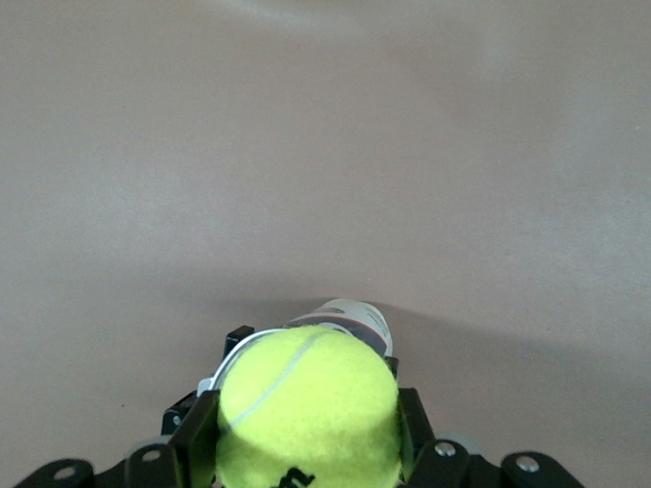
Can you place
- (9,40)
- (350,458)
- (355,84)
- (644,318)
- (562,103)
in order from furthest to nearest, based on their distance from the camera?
(9,40) > (355,84) > (562,103) > (644,318) > (350,458)

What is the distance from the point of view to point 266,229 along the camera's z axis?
0.414 m

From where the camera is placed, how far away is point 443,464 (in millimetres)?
104

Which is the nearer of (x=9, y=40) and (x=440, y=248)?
(x=440, y=248)

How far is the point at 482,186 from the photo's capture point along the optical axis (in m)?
0.370

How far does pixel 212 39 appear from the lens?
0.437 meters

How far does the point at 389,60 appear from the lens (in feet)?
1.297

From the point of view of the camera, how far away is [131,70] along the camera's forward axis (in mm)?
457

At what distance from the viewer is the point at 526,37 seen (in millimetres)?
368

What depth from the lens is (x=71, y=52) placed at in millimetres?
476

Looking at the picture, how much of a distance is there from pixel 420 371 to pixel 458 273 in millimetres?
93

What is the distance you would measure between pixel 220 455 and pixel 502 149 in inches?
13.17

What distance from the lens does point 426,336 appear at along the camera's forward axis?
14.74 inches

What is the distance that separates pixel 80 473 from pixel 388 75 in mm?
378

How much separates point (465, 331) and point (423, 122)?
190 millimetres

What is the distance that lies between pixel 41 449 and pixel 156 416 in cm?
14.5

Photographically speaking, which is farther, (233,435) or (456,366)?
(456,366)

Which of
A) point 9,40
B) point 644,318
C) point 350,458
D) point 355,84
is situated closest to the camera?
point 350,458

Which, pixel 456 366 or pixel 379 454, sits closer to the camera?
pixel 379 454

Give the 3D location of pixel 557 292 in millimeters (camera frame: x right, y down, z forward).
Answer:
(195, 41, 351)

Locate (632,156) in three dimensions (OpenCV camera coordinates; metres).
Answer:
(0.253, -0.072, 0.344)

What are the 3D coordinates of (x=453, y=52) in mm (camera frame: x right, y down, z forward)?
(115, -172, 382)

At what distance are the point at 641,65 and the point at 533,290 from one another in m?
0.206
